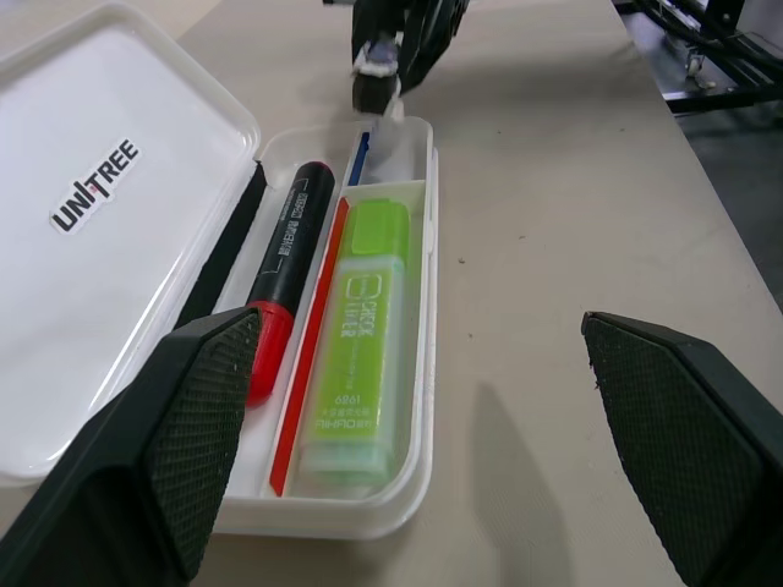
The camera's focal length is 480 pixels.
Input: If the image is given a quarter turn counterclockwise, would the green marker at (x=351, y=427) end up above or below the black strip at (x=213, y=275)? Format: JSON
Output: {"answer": "above"}
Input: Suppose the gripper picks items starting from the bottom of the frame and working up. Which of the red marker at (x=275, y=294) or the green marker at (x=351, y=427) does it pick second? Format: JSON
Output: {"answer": "the red marker"}
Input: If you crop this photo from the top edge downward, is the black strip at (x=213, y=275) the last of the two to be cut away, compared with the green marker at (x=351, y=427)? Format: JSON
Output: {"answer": "no"}
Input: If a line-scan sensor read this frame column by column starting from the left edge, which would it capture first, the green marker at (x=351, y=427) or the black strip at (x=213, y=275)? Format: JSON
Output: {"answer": "the black strip"}
